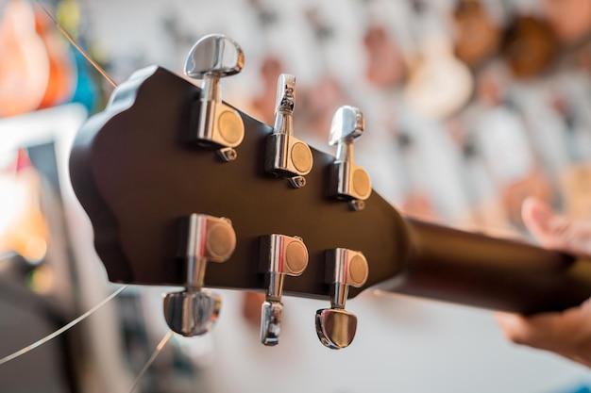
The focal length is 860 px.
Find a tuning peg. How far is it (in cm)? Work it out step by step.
Position in the image: (211, 103)
Edges: (211, 34), (225, 160)
Apparent size = sqrt((225 - 211)^2 + (160 - 34)^2) = 127 px
Actual size ≈ 4.7 cm
Distance from the camera = focal length * actual size / apparent size = 860 * 4.7 / 127 = 31.8 cm
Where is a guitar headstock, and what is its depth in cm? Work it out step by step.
Position in the image: (228, 200)
Edges: (78, 135), (401, 270)
Apparent size = sqrt((401 - 78)^2 + (270 - 135)^2) = 350 px
Actual size ≈ 13.2 cm
Distance from the camera = focal length * actual size / apparent size = 860 * 13.2 / 350 = 32.4 cm
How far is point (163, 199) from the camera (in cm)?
31.1
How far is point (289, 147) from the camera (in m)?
0.348
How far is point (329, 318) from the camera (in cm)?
35.6
